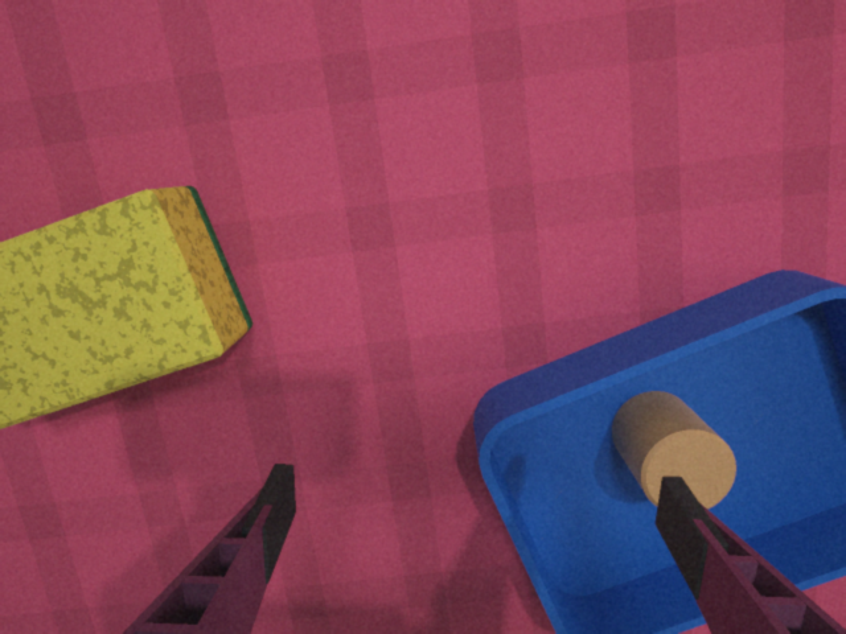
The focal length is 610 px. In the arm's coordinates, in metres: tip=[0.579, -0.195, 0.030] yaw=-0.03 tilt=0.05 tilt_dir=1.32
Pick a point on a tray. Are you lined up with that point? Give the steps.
Tray: pixel (736, 392)
Going straight down, the gripper lands at: (458, 355)
Gap right in the picture ≈ 0.113 m
Gap up in the picture ≈ -0.013 m
Picture right, in the arm's axes = (cos(yaw), sin(yaw)) = (cos(-0.03), sin(-0.03)) = (1.000, -0.030)
Picture up, in the arm's axes = (-sin(yaw), cos(yaw)) = (0.030, 1.000)
Move = gap right × picture right + gap up × picture up = 0.113 × (1.000, -0.030) + (-0.013) × (0.030, 1.000) = (0.113, -0.016) m
Goal = tip + move = (0.579, -0.195) + (0.113, -0.016) = (0.692, -0.211) m
Distance to move = √(0.113² + (-0.016)²) = 0.114 m
Lined up (within 0.02 m)? 0.114 ≥ 0.02, so no
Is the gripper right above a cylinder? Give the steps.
Cylinder: pixel (672, 447)
Going straight down, the gripper lands at: (458, 355)
Gap right in the picture ≈ 0.074 m
Gap up in the picture ≈ -0.018 m
Picture right, in the arm's axes = (cos(yaw), sin(yaw)) = (cos(-0.03), sin(-0.03)) = (1.000, -0.030)
Picture up, in the arm's axes = (-sin(yaw), cos(yaw)) = (0.030, 1.000)
Move = gap right × picture right + gap up × picture up = 0.074 × (1.000, -0.030) + (-0.018) × (0.030, 1.000) = (0.073, -0.020) m
Goal = tip + move = (0.579, -0.195) + (0.073, -0.020) = (0.652, -0.215) m
Distance to move = √(0.073² + (-0.020)²) = 0.076 m
Lined up (within 0.02 m)? 0.076 ≥ 0.02, so no
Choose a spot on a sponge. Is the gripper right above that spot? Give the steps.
Sponge: pixel (113, 301)
Going straight down, the gripper lands at: (458, 355)
Gap right in the picture ≈ -0.119 m
Gap up in the picture ≈ 0.029 m
Picture right, in the arm's axes = (cos(yaw), sin(yaw)) = (cos(-0.03), sin(-0.03)) = (1.000, -0.030)
Picture up, in the arm's axes = (-sin(yaw), cos(yaw)) = (0.030, 1.000)
Move = gap right × picture right + gap up × picture up = -0.119 × (1.000, -0.030) + 0.029 × (0.030, 1.000) = (-0.118, 0.033) m
Goal = tip + move = (0.579, -0.195) + (-0.118, 0.033) = (0.461, -0.162) m
Distance to move = √((-0.118)² + 0.033²) = 0.123 m
Lined up (within 0.02 m)? 0.123 ≥ 0.02, so no
